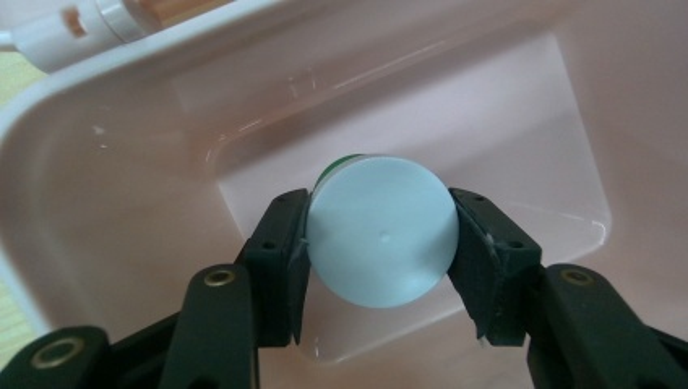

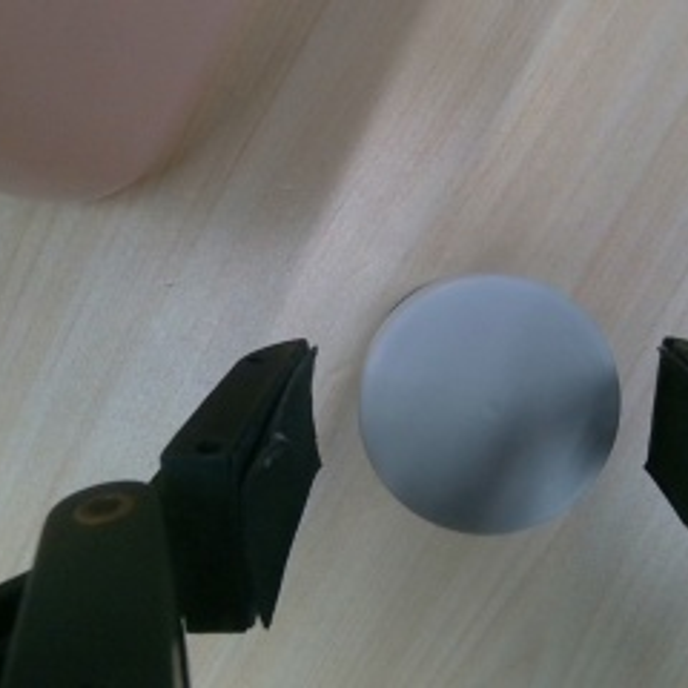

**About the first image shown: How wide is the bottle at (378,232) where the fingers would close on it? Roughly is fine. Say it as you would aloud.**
four centimetres

